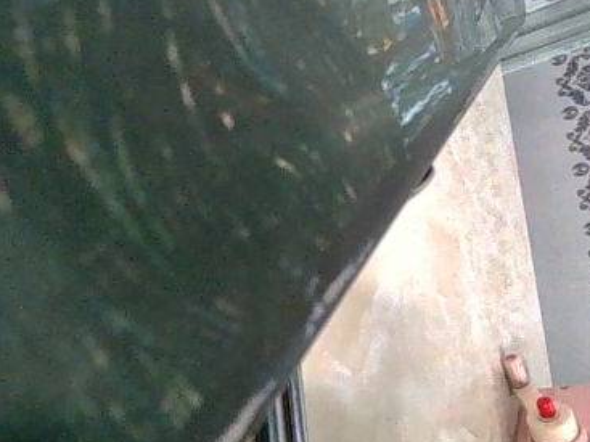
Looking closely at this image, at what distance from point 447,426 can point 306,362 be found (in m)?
0.123

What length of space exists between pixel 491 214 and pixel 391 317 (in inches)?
8.40

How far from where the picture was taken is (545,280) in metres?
0.601

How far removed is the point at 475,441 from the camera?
317mm

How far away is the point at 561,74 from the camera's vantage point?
25.46 inches

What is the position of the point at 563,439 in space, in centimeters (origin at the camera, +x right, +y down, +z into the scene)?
(14.9, 12.1, 33.9)

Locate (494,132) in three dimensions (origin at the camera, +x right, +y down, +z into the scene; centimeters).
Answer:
(16.0, -7.0, 51.3)

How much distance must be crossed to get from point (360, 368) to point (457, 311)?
12.6 centimetres

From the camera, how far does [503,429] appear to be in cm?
36.2

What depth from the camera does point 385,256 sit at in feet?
0.891

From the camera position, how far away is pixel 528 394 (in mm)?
374

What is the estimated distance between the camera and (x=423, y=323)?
0.956 feet

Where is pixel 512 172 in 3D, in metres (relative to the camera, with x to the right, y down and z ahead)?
(0.183, -0.040, 0.538)

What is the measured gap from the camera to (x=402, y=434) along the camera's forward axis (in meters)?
0.246

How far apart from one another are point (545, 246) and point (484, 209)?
21.0 cm

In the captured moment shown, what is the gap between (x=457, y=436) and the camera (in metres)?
0.296

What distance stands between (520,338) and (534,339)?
0.135 feet
